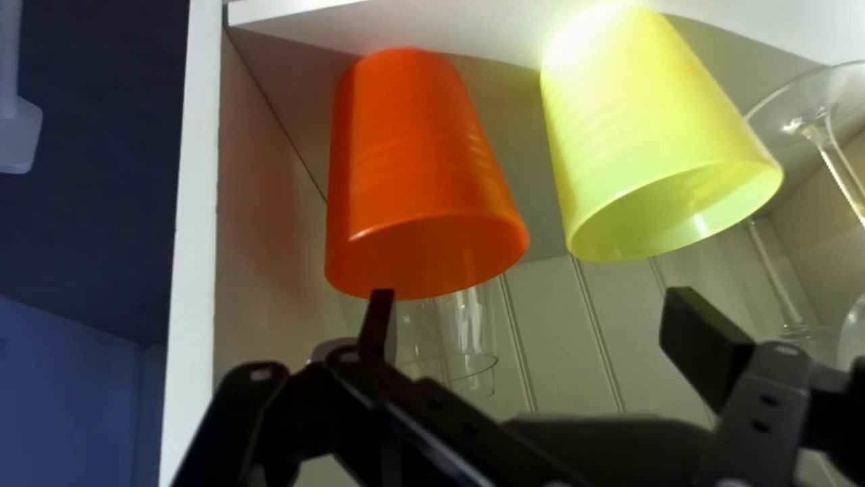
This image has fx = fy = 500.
From the camera's view, does the orange cup at pixel (x=418, y=149) sit to the right or to the left of the yellow cup at pixel (x=649, y=128)?

Left.

Would a 80 mm gap between the fingers be too small for the orange cup at pixel (x=418, y=149)?

No.

